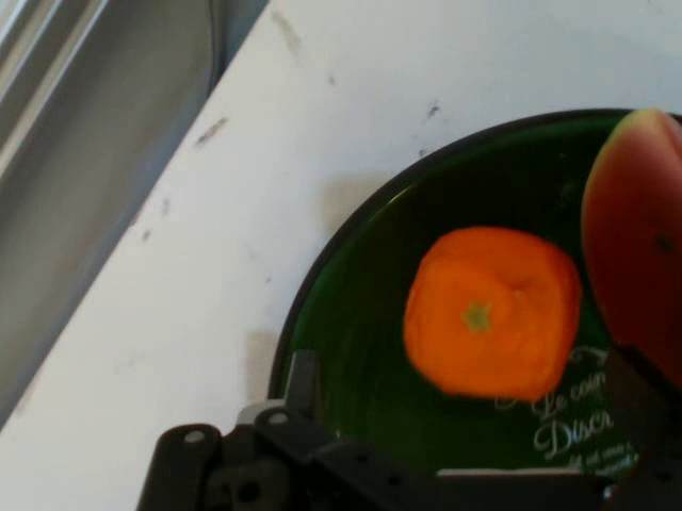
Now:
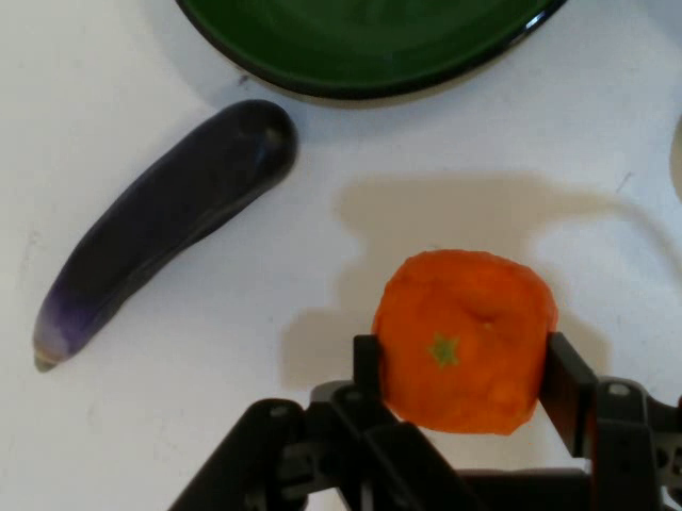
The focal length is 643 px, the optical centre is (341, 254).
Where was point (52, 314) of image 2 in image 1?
out of view
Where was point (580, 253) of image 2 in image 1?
out of view
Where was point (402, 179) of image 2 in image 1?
out of view
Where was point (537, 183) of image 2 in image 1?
out of view
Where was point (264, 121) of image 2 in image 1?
out of view
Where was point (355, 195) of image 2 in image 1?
out of view
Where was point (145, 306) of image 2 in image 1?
out of view
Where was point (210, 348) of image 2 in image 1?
out of view
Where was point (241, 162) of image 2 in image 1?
out of view
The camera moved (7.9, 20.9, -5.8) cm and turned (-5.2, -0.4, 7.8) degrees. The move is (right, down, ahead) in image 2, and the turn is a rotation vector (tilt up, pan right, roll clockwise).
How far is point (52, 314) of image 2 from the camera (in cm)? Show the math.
In image 1: out of view, so can't triangulate
Estimated depth ≈ 32.8 cm
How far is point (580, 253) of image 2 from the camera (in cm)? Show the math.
In image 1: out of view, so can't triangulate
Estimated depth ≈ 26.7 cm
